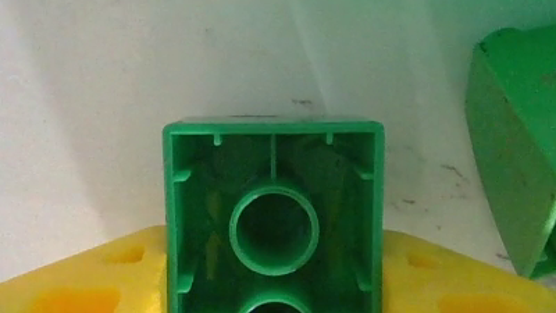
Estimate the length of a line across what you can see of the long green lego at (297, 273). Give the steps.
True size ≈ 3.2 cm
Opposite edges: (168, 273), (380, 273)
Size in pixels = 380 - 168 = 212 px
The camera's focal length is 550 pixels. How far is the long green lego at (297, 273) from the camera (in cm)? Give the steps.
Distance from the camera = focal length × true size / size in pixels = 550 × 3.2 / 212 = 8.3 cm
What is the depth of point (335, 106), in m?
0.102
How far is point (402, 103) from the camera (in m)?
0.102
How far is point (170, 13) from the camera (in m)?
0.102
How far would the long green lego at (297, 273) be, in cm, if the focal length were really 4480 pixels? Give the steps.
Distance from the camera = focal length × true size / size in pixels = 4480 × 3.2 / 212 = 67.6 cm
